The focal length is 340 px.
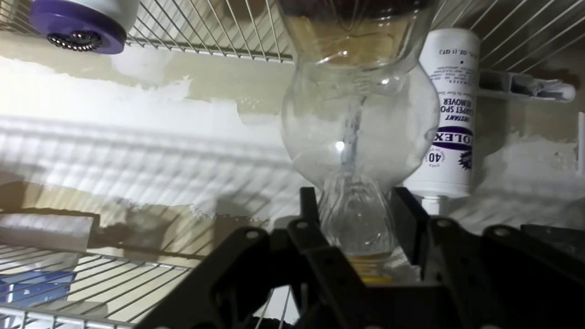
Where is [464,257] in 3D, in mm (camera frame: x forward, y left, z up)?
(98, -49, -27)

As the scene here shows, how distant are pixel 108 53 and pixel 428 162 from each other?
0.406 m

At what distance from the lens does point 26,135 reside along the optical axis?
0.624m

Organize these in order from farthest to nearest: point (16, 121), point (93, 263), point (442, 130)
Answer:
point (16, 121) > point (93, 263) > point (442, 130)

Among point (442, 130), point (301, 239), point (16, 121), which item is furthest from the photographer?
point (16, 121)

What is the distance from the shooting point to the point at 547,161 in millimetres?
587

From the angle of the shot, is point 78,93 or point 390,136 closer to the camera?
point 390,136

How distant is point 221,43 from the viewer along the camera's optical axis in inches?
24.68

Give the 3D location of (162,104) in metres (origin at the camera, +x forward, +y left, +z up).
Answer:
(0.622, 0.245, 0.116)

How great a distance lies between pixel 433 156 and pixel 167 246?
0.459m

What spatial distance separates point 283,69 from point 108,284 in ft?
1.544

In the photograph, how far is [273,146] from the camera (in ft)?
1.985

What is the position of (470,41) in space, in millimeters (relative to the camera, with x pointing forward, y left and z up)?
(405, -212, 152)

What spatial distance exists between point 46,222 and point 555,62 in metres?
0.949

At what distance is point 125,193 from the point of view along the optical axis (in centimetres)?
60.3

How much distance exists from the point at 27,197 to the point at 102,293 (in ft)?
0.837

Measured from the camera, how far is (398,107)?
0.182 m

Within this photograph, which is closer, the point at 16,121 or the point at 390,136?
the point at 390,136

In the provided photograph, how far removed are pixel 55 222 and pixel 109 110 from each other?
0.219 metres

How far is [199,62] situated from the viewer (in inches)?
24.71

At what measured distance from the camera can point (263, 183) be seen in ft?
1.960

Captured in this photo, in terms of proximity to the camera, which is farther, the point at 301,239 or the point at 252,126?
the point at 252,126

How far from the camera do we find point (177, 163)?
60.7 centimetres
